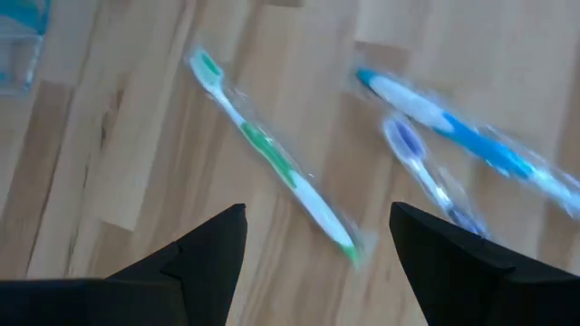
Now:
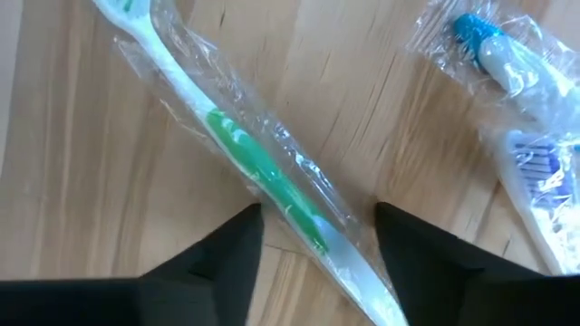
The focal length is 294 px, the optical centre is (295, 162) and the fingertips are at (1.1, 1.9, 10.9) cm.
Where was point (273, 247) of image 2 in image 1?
[271, 193]
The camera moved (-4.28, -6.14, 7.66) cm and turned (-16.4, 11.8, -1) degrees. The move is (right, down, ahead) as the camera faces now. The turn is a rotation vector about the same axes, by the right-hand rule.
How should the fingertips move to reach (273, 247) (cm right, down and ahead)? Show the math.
In image 1: (271, 193)
Lens distortion: small
With the camera's turn undone = (271, 193) rotated by (16.4, -11.8, 1) degrees = (207, 106)
Disparity in y = 106 - 247 = -141 px
Pixels from centre = 106 - 162 = -56 px
Depth = (focal length * move down - pixels from centre * move ahead) / disparity = (294 * (-6.14) - (-56) * 7.66) / (-141) = (-1805.16 - (-428.96)) / (-141) = -1376.2 / (-141) = 9.8 cm
Right of the camera = (x - centre x) * depth / focal length = (273 - 295) * 9.8 / 294 = -0.7 cm
Down from the camera = (y - centre y) * depth / focal length = (247 - 162) * 9.8 / 294 = 2.8 cm
From the fingertips = (right, down, depth) - fingertips = (-0.7, 2.8, 9.8) - (1.1, 1.9, 10.9) = (-1.8, 0.9, -1.1) cm
If I closed now, would that point be between the fingertips? yes
